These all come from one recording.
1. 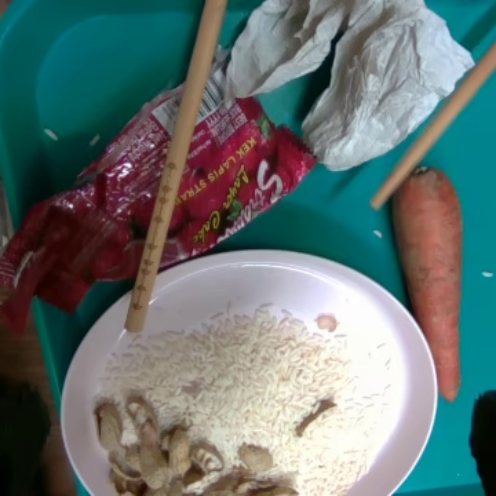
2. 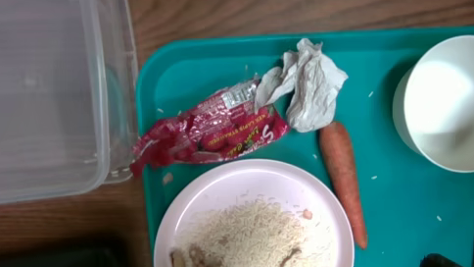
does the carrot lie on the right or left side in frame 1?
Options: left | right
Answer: right
